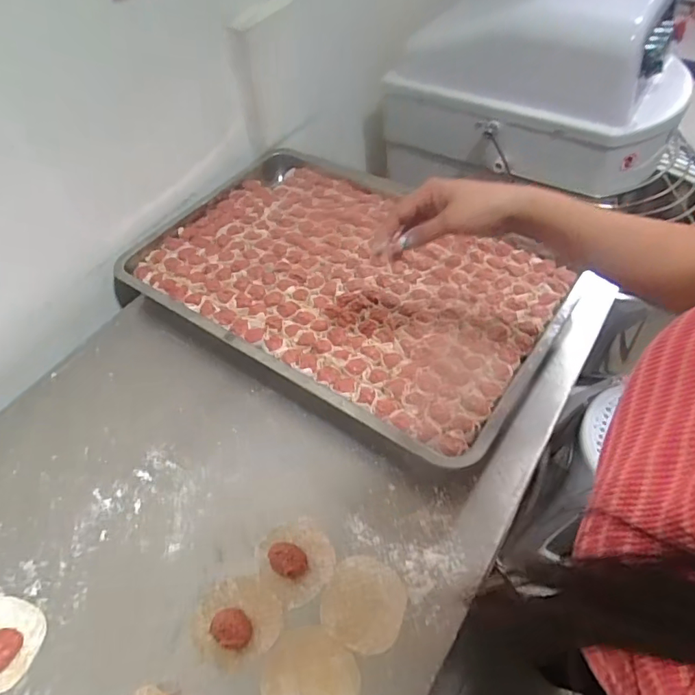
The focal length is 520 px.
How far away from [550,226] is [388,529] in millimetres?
342

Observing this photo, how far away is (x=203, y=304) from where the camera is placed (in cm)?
73.9

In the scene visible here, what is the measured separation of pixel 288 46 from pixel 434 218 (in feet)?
2.235

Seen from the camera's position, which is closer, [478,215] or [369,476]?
[478,215]

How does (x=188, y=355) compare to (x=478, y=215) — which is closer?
(x=478, y=215)

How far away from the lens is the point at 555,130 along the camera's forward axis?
35.12 inches

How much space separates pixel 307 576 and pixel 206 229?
552mm

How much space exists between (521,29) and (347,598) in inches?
41.69

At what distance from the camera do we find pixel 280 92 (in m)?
1.097

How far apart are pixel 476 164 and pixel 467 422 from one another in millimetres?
618

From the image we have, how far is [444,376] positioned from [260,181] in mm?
508

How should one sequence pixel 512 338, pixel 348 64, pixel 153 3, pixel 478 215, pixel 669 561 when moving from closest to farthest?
pixel 669 561 → pixel 478 215 → pixel 512 338 → pixel 153 3 → pixel 348 64

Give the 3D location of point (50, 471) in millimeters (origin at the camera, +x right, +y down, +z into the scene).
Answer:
(-352, 147, 621)

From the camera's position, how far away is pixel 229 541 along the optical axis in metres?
0.556

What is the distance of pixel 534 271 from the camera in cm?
73.3

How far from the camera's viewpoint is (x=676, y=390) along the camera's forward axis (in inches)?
10.78

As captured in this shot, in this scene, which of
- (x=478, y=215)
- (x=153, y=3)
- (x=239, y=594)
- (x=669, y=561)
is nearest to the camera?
(x=669, y=561)

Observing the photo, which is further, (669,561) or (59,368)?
(59,368)

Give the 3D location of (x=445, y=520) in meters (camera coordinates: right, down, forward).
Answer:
(0.103, 0.183, 0.554)

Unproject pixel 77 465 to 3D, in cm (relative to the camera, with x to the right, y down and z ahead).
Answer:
(-32.2, 14.0, 62.3)

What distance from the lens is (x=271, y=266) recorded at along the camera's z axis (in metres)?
0.783

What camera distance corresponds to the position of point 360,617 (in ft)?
1.648

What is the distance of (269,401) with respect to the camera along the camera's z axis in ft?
2.186
